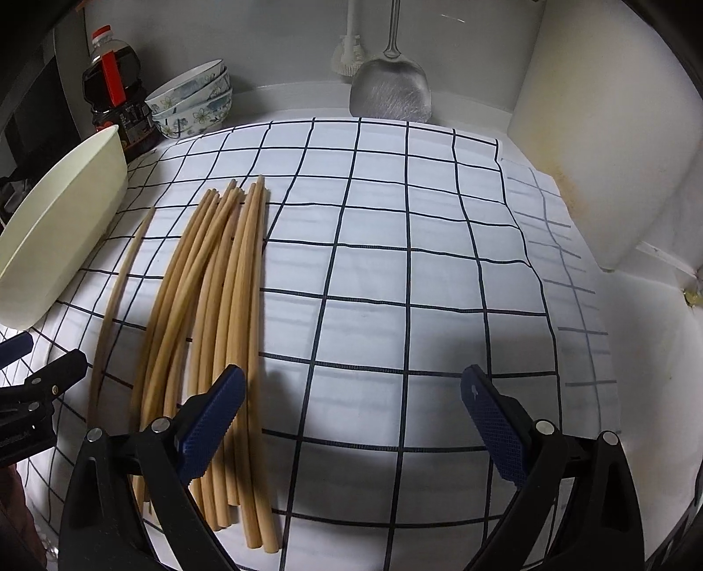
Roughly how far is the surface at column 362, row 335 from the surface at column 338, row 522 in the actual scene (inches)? Approx. 3.8 in.
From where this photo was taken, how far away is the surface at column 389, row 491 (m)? Approx. 0.100 m.
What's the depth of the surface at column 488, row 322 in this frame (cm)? Approx. 14.3 cm.
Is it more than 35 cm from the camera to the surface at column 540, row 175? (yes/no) No.
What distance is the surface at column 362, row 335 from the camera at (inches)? Approx. 5.6 in.
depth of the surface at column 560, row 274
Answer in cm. Approx. 16.8 cm.
